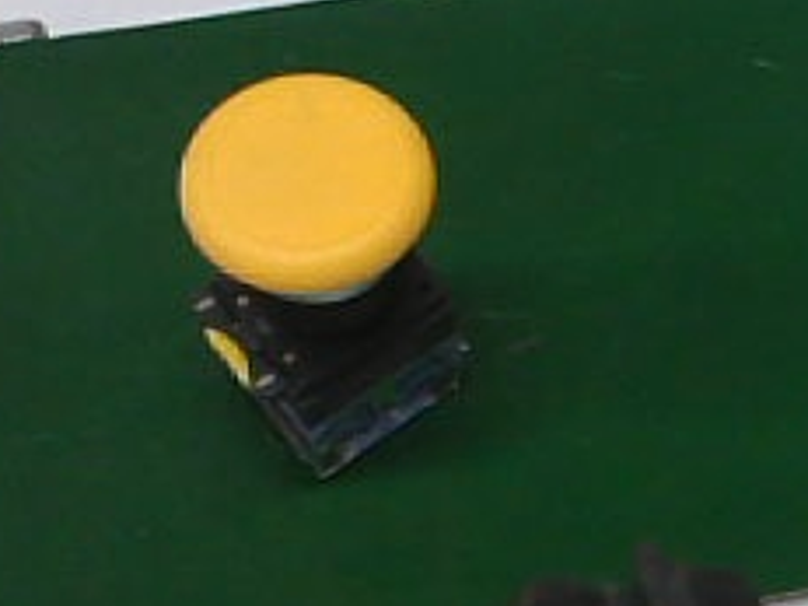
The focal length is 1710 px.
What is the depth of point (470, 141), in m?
0.35
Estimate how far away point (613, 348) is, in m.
0.33
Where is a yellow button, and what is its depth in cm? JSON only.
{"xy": [306, 190], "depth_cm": 26.1}
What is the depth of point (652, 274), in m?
0.34
